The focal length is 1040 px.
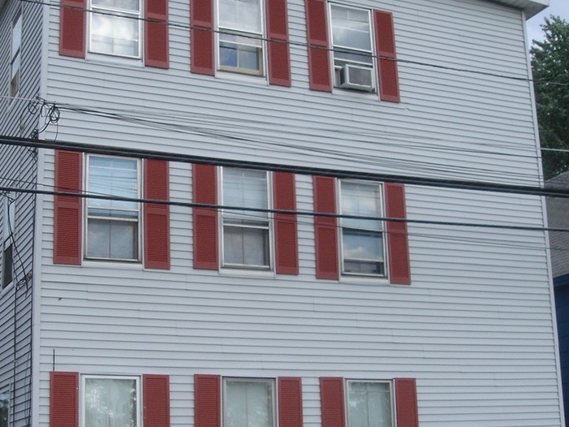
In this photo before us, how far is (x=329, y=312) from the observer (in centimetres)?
1670

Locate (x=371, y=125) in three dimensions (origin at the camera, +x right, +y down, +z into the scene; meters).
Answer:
(1.50, -1.52, 17.99)

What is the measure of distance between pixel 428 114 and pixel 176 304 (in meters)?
6.12

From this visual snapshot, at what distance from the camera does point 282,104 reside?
17282 millimetres

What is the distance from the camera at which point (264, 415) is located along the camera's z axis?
15.8 metres

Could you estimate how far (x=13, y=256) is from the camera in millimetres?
15886

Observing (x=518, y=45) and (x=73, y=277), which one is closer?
(x=73, y=277)

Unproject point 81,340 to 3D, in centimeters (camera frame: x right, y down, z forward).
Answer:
(-289, 181, 1466)

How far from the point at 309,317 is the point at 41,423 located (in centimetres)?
460

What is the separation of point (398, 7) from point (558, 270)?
5.78 metres

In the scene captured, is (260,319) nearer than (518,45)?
Yes

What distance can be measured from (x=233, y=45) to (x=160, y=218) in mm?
3397

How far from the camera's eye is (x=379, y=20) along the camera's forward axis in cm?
1866

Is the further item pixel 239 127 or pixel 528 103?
pixel 528 103

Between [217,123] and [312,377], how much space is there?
4.29 m

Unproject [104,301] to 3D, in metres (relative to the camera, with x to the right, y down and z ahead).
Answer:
(-2.62, 1.28, 14.97)

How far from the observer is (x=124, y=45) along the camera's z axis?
16.3 m

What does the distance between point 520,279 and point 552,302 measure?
2.49ft

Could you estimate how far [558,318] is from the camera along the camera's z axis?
19826 mm

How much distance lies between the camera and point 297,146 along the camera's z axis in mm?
17232

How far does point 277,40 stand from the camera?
57.4 feet
